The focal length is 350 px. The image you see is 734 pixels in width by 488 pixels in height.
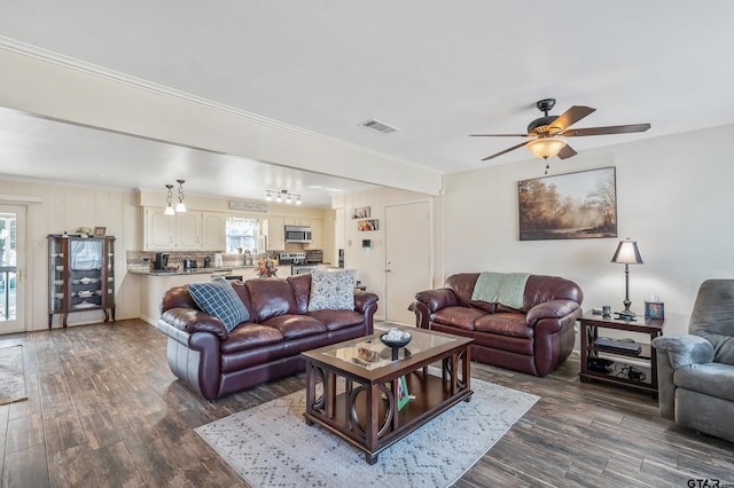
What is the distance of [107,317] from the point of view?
6438 mm

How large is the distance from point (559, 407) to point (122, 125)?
396cm

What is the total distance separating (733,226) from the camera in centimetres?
336

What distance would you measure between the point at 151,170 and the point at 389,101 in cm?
391

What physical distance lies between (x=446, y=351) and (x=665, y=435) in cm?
156

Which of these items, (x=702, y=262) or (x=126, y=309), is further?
(x=126, y=309)

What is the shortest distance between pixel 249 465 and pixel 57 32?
273 cm

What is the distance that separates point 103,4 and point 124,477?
101 inches

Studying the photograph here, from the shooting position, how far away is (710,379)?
2.29m

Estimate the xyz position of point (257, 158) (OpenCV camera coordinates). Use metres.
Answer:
(-1.01, -0.78, 3.19)

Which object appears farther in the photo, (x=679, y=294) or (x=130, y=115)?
(x=679, y=294)

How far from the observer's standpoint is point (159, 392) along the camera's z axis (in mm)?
3227

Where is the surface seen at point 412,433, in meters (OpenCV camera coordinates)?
(0.32, 1.33, 2.45)

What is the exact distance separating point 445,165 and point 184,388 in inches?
165

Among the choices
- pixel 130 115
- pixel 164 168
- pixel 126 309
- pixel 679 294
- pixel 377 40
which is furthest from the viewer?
pixel 126 309

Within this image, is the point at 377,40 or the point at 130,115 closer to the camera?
the point at 377,40

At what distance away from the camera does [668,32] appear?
198cm

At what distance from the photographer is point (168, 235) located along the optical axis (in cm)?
684

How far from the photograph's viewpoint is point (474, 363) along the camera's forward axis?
397 centimetres

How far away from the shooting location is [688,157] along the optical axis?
3.59 meters

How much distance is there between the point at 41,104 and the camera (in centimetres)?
212

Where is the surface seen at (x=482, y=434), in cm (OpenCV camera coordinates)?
(81, 134, 245)

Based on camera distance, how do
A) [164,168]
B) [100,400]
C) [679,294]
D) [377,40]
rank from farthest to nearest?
[164,168], [679,294], [100,400], [377,40]
